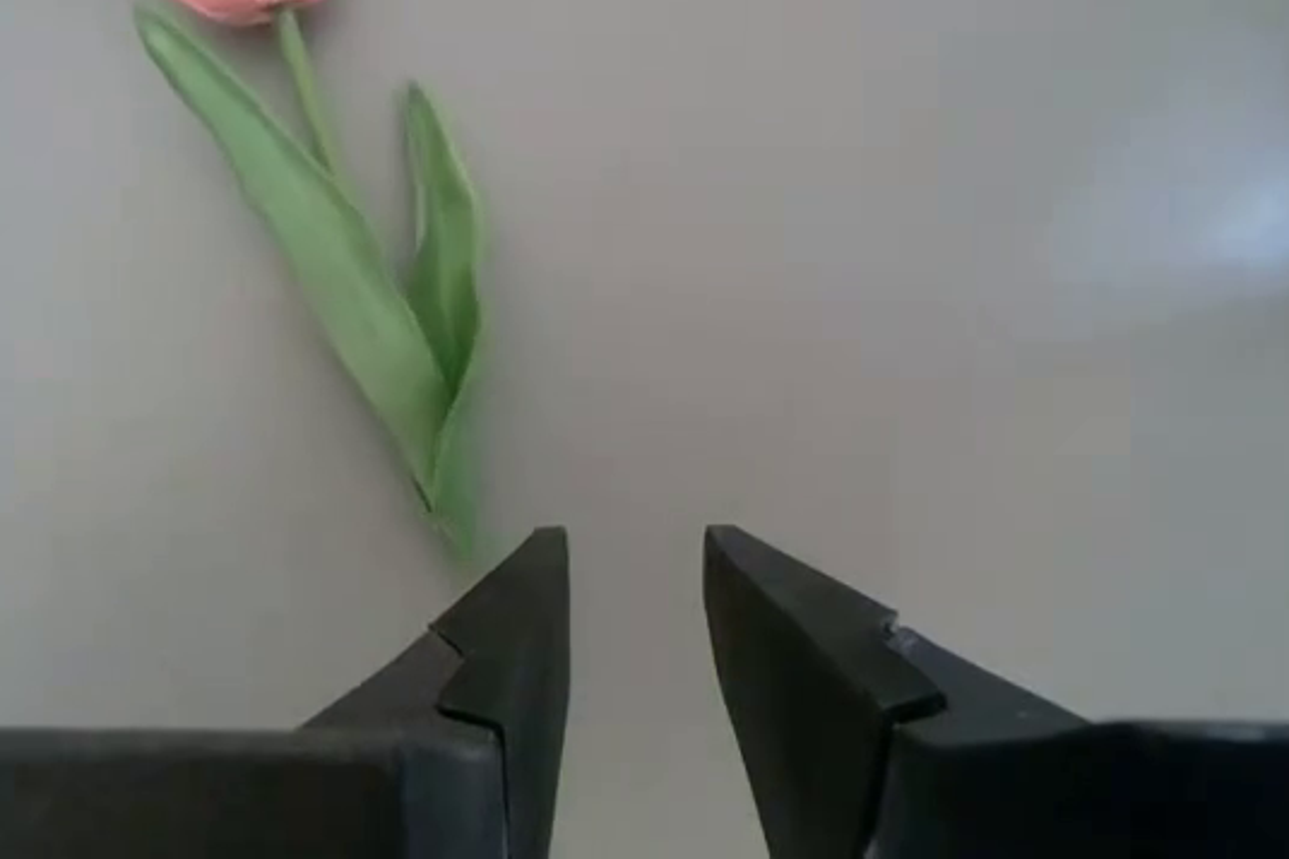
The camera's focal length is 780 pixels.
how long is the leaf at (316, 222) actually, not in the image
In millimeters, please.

86 mm

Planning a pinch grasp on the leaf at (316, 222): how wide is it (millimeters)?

16 mm

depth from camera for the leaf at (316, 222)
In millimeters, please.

153 mm

